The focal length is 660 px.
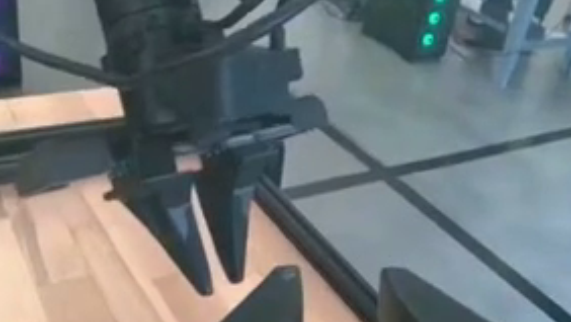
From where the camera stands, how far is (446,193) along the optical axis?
8.444 ft

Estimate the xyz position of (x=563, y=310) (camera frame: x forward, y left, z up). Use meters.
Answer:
(2.033, -0.870, -0.469)

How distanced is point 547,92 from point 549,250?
163.1cm

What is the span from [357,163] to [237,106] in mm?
2375

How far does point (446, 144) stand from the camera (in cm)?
294.7

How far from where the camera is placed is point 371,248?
219.5 cm

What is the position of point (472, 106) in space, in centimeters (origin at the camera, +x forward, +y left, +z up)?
(336.9, -95.0, 27.4)

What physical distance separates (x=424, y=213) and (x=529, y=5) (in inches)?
63.13

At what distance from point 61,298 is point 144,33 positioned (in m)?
0.285

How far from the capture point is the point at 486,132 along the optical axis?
3116 millimetres

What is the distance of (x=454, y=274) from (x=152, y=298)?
1718 mm

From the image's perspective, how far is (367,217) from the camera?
2.355m

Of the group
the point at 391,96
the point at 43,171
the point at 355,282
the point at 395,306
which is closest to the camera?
the point at 395,306

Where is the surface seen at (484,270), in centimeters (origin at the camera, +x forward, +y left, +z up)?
(216.2, -65.9, -36.3)

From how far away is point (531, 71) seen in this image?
3.972 meters

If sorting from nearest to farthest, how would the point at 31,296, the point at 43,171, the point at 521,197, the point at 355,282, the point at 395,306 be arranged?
1. the point at 395,306
2. the point at 43,171
3. the point at 31,296
4. the point at 355,282
5. the point at 521,197

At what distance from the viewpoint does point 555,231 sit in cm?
244.0

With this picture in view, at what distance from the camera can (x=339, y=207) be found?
7.827 feet

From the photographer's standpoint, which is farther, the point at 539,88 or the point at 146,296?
the point at 539,88

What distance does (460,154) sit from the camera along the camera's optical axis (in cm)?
289.0

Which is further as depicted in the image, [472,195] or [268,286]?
[472,195]

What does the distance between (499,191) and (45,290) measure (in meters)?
2.349

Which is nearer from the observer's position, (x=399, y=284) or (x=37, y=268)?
(x=399, y=284)
